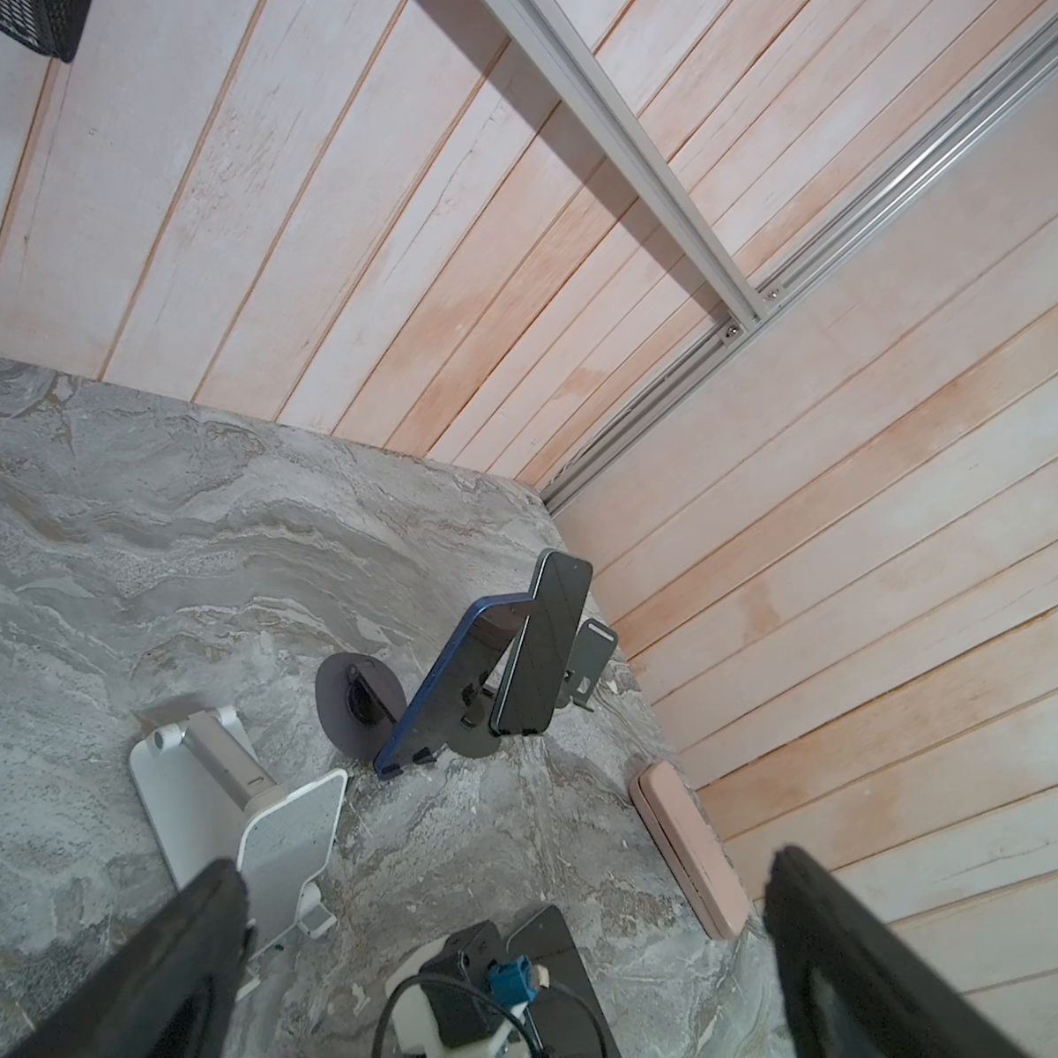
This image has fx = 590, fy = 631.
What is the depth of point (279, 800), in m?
0.296
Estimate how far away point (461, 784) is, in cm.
48.7
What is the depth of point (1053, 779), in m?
0.612
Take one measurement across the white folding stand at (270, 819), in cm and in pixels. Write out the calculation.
Real size ≈ 9.7 cm
Opposite edges: (166, 861), (344, 790)
Apparent size = √((344 − 166)² + (861 − 790)²) = 192 px
